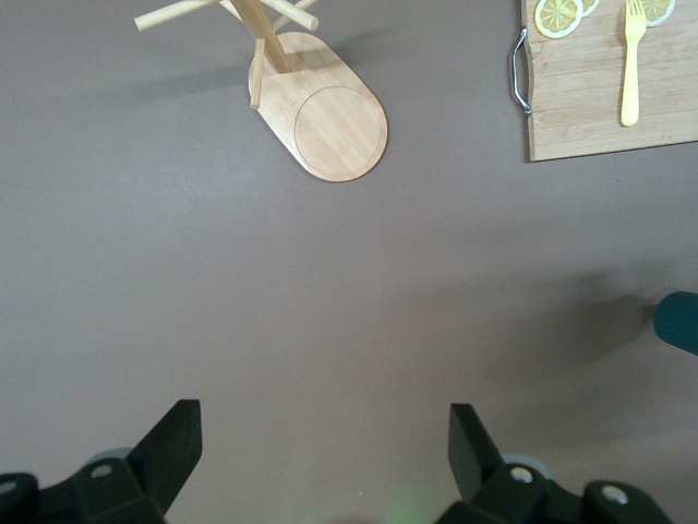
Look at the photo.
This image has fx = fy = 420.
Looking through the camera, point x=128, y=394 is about 651 millimetres away.
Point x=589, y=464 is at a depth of 675 millimetres.
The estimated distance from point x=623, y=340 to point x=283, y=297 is 523 millimetres.
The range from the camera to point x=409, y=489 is 680 millimetres.
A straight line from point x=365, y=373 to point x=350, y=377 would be 24 millimetres long.
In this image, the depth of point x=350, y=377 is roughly 649 millimetres.
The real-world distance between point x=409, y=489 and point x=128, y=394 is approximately 470 millimetres.
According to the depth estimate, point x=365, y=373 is 649 millimetres from the camera.
